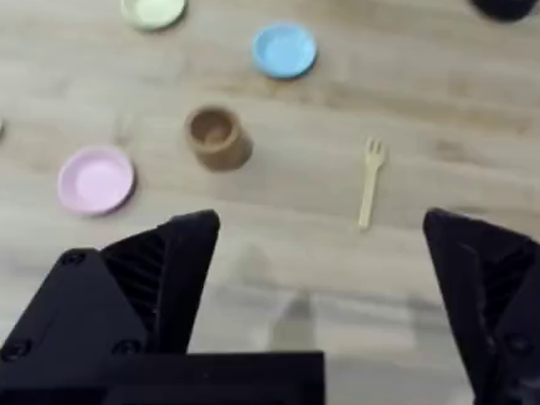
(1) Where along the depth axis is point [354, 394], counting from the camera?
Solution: It's roughly 448 mm from the lens.
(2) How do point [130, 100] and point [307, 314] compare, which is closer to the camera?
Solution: Point [307, 314] is nearer the lens.
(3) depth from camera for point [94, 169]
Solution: Its depth is about 525 mm.
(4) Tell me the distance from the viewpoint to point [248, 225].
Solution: About 504 mm from the camera.
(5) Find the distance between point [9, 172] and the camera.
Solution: Point [9, 172] sits about 535 mm away.
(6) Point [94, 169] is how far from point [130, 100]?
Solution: Around 96 mm, point to point.
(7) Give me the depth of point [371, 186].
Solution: Approximately 507 mm.
